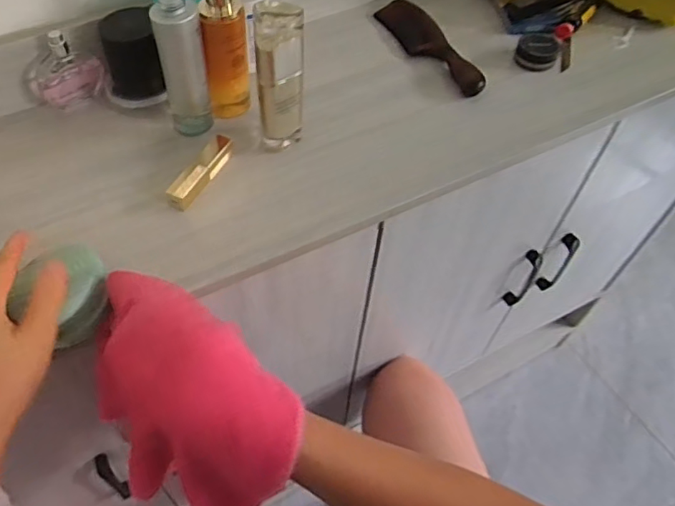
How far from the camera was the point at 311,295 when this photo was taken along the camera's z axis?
1.804 feet

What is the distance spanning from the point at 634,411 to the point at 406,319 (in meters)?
0.809

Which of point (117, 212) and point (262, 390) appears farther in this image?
point (117, 212)

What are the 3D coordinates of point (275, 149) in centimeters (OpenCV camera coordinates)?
(-6.3, -10.3, 52.5)

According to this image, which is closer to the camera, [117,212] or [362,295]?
[117,212]

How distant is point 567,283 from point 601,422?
0.991 ft

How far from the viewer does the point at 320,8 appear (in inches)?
25.26

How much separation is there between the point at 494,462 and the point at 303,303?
2.769 feet

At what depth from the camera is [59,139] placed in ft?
1.659

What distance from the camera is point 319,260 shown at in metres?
0.510

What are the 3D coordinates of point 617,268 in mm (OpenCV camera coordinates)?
(515, 18, 1128)

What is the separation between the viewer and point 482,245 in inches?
26.40

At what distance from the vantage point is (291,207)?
483 mm

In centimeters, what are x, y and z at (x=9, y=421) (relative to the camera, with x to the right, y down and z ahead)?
(-19.6, 10.0, 31.2)

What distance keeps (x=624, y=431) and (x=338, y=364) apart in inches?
32.26

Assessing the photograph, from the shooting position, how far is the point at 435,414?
76.6 cm

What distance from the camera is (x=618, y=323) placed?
1.404 metres

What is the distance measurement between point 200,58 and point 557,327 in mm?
1097

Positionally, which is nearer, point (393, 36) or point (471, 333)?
point (393, 36)

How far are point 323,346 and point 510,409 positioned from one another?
0.754 meters

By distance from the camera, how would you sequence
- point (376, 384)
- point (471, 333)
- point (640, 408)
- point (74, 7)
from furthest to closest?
point (640, 408) → point (471, 333) → point (376, 384) → point (74, 7)

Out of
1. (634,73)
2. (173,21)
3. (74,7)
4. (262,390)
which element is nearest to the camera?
(262,390)

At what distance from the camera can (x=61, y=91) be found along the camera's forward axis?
527 millimetres
